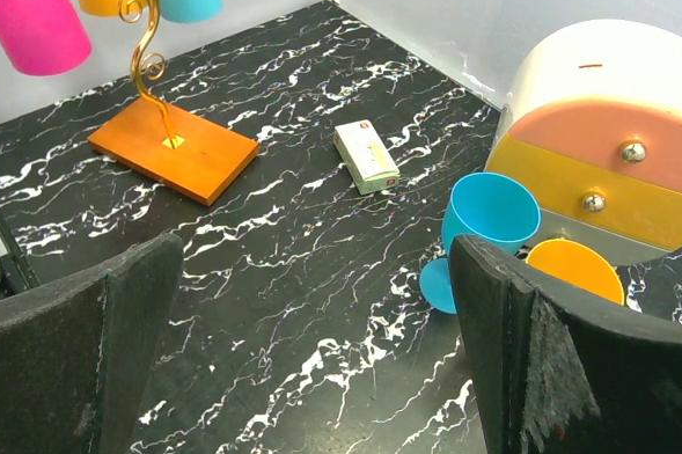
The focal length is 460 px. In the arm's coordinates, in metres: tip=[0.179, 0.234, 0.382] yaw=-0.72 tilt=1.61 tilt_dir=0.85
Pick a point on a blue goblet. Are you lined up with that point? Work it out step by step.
Blue goblet: pixel (489, 221)
Going straight down, the gripper lands: below the picture
Gap right in the picture ~ 0.185 m
Gap up in the picture ~ 0.205 m
Picture right, in the arm's axes = (cos(yaw), sin(yaw)) = (cos(-0.72), sin(-0.72)) = (0.752, -0.659)
Picture up, in the arm's axes = (-sin(yaw), cos(yaw)) = (0.659, 0.752)
Move = gap right * picture right + gap up * picture up = 0.185 * (0.752, -0.659) + 0.205 * (0.659, 0.752) = (0.274, 0.032) m
New position = tip + move = (0.179, 0.234) + (0.274, 0.032) = (0.453, 0.266) m
Distance to move = sqrt(0.274**2 + 0.032**2) = 0.276 m
Lined up (within 0.02 m)? 0.276 >= 0.02, so no
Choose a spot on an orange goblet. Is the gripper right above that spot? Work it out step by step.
Orange goblet: pixel (571, 268)
Going straight down, the gripper lands: below the picture
Gap right in the picture ~ 0.238 m
Gap up in the picture ~ 0.133 m
Picture right, in the arm's axes = (cos(yaw), sin(yaw)) = (cos(-0.72), sin(-0.72)) = (0.752, -0.659)
Picture up, in the arm's axes = (-sin(yaw), cos(yaw)) = (0.659, 0.752)
Move = gap right * picture right + gap up * picture up = 0.238 * (0.752, -0.659) + 0.133 * (0.659, 0.752) = (0.267, -0.057) m
New position = tip + move = (0.179, 0.234) + (0.267, -0.057) = (0.446, 0.177) m
Distance to move = sqrt(0.267**2 + (-0.057)**2) = 0.273 m
Lined up (within 0.02 m)? 0.273 >= 0.02, so no
